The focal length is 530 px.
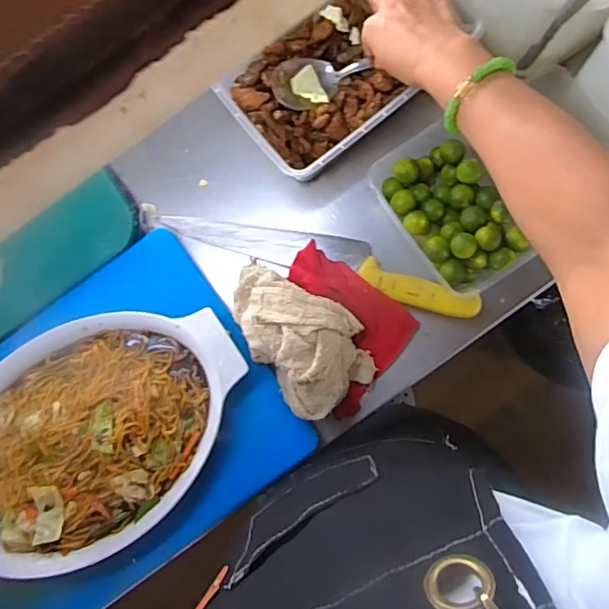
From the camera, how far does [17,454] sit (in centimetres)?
53.0

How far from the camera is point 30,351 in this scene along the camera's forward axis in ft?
1.846

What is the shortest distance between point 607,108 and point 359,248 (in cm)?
28.3

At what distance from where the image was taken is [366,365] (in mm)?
571

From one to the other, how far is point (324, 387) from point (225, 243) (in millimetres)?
203

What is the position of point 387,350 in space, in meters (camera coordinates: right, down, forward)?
(0.089, 0.050, 0.577)

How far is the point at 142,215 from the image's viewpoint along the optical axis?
0.615 meters

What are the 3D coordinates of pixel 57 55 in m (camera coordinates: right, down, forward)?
(-0.049, -0.050, 0.107)

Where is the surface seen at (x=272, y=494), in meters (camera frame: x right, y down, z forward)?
(-0.035, 0.210, 0.593)

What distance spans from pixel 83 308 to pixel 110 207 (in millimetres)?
118

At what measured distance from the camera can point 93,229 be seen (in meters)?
0.593

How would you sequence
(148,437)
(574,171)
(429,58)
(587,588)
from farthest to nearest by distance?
(148,437)
(429,58)
(574,171)
(587,588)

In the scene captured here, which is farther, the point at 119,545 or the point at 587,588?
the point at 119,545

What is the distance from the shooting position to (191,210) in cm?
62.8

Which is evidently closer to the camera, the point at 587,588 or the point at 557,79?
the point at 587,588

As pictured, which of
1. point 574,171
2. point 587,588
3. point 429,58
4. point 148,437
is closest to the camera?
point 587,588

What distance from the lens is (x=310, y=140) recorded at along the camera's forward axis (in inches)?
22.66

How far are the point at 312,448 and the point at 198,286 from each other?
0.712ft

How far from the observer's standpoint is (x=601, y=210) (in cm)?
32.2

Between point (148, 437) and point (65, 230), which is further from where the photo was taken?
point (65, 230)

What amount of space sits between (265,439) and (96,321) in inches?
8.69

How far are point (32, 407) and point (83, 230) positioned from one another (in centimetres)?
19.7

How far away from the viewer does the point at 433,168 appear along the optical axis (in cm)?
58.4
